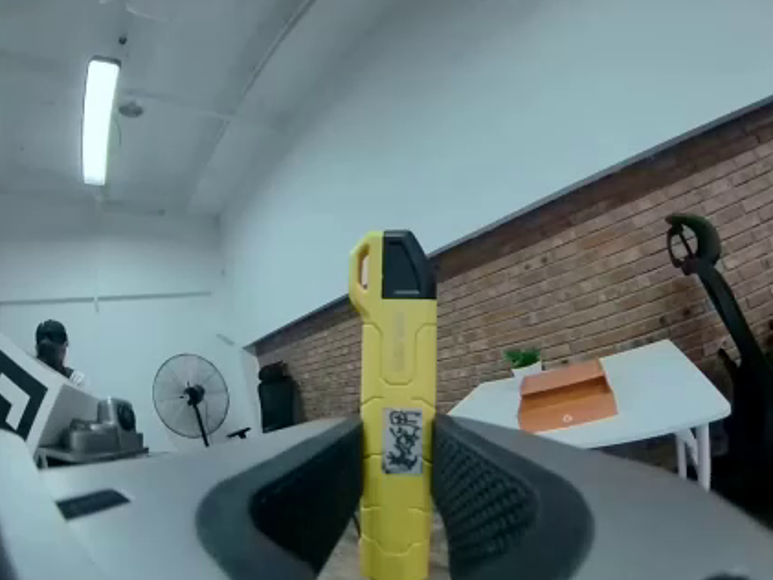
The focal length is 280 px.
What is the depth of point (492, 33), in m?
1.136
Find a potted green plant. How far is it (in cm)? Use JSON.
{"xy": [526, 362], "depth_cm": 91.5}
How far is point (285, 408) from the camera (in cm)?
231.7
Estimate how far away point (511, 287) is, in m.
1.299
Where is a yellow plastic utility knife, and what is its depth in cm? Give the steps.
Pixel: (390, 274)
Edge pixels: (362, 417), (434, 417)
Apparent span = 434 - 362 = 72 px
Real span ≈ 2.9 cm
Distance = focal length · real span / apparent span = 280 · 2.9 / 72 = 11.3 cm
